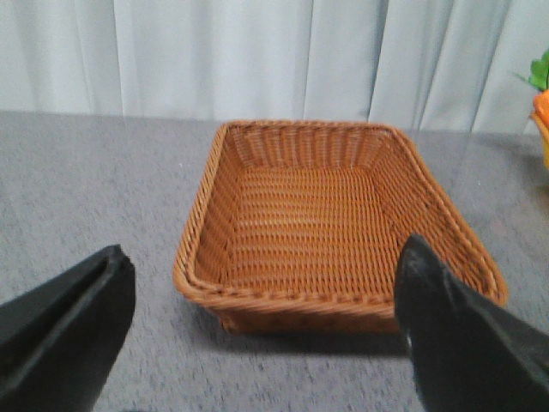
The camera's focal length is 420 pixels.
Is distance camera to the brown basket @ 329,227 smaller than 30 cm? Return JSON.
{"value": false}
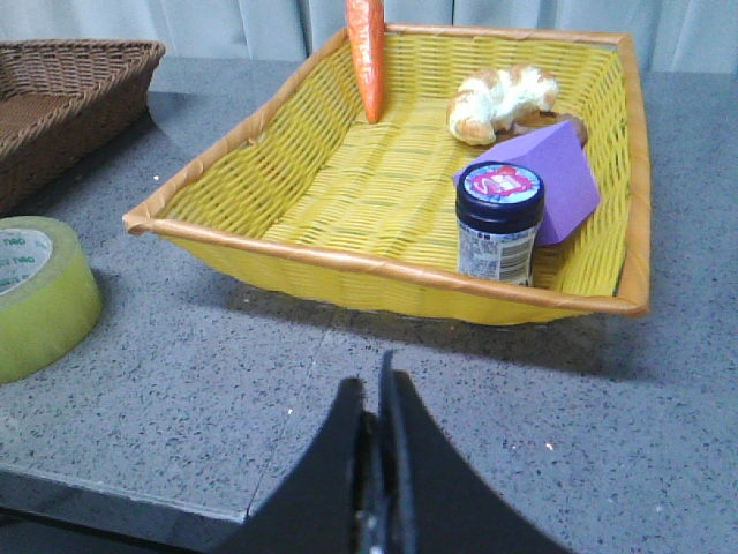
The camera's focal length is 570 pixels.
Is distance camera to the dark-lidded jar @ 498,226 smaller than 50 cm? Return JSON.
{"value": true}
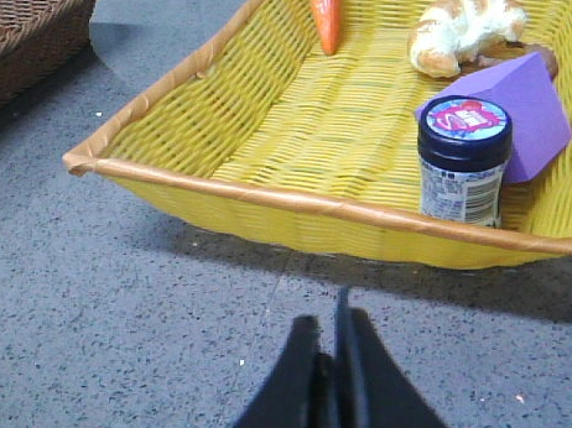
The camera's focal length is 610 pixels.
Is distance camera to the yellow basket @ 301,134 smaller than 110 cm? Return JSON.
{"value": true}
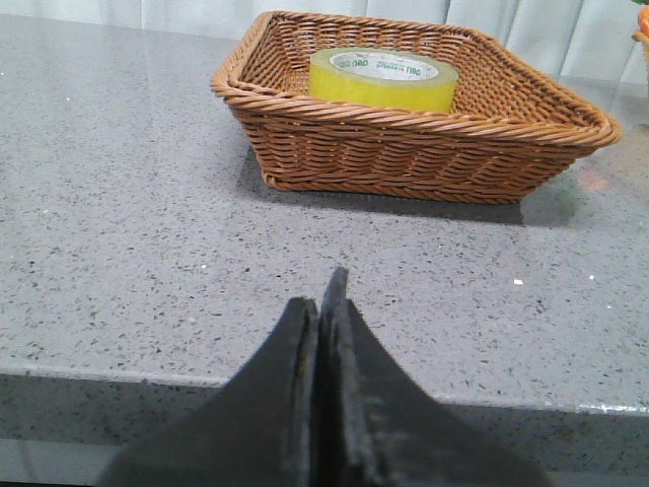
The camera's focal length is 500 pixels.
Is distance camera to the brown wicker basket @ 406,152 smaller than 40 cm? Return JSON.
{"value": true}
